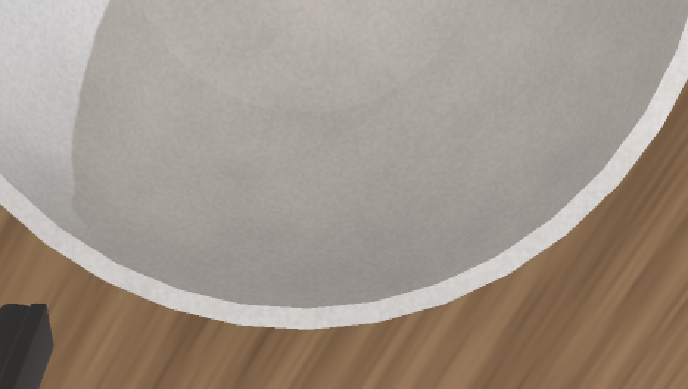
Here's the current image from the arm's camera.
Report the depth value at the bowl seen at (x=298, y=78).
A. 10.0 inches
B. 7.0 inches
B. 7.0 inches
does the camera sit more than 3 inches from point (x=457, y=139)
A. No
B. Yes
B. Yes
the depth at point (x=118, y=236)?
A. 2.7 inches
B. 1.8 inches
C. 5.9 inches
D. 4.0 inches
C. 5.9 inches
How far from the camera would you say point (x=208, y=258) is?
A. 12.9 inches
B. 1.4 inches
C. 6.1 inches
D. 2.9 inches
C. 6.1 inches
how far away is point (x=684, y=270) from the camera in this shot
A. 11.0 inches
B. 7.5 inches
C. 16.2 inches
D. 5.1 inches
B. 7.5 inches
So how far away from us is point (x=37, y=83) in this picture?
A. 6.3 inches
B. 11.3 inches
A. 6.3 inches
